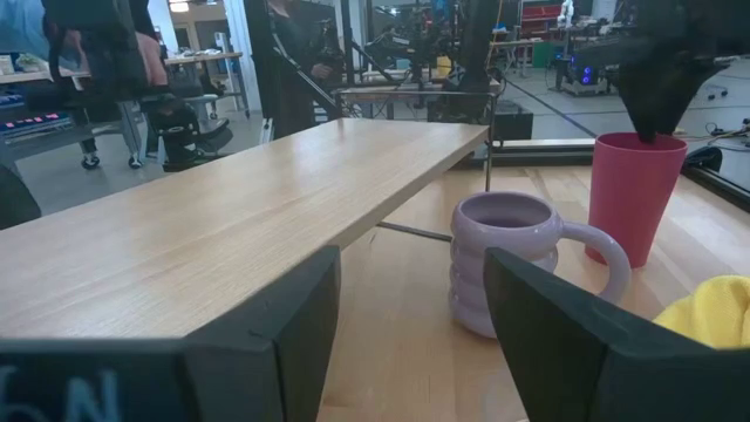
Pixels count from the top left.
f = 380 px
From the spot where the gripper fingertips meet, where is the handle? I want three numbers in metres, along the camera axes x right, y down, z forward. [0.153, -0.001, 0.185]
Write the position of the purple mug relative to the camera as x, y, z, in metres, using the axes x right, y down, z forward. [0.087, 0.012, 0.287]
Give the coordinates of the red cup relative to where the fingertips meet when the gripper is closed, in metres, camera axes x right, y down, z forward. [0.240, -0.062, 0.250]
